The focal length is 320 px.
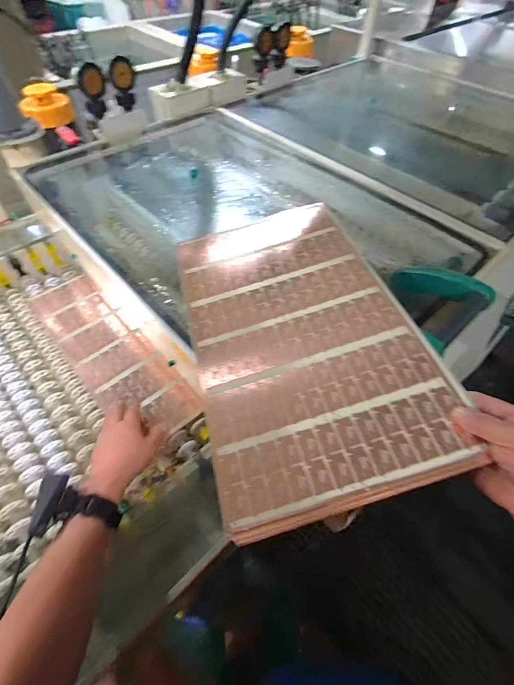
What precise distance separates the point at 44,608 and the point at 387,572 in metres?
1.38

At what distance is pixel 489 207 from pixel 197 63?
1.17 meters

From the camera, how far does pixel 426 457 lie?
0.35m

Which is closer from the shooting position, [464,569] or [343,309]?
[343,309]

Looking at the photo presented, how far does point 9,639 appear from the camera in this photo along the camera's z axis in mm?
293

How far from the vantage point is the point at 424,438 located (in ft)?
1.20

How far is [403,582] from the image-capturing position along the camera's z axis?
127.0 centimetres

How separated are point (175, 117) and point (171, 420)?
94.7 cm

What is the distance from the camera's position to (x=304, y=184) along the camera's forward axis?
845 mm

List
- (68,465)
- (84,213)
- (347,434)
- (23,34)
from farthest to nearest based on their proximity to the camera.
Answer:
(23,34), (84,213), (68,465), (347,434)

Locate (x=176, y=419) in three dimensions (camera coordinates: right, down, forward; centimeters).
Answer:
(-15.3, 14.5, 61.0)

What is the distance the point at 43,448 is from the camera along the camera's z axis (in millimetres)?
583

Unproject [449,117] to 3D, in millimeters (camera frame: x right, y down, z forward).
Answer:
(982, -1154, 1681)

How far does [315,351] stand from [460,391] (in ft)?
0.59

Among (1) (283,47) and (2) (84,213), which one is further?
(1) (283,47)

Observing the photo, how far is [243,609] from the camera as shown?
46.60 inches

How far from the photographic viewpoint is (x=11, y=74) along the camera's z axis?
1.53m

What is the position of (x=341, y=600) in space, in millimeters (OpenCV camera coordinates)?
(329, 1009, 1267)

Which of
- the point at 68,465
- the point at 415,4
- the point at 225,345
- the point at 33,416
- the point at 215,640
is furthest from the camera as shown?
the point at 415,4

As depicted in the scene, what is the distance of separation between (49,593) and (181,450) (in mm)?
276

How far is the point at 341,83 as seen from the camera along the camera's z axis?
4.863ft

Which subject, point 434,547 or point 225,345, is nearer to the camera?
point 225,345

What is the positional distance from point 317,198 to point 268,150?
0.883 ft
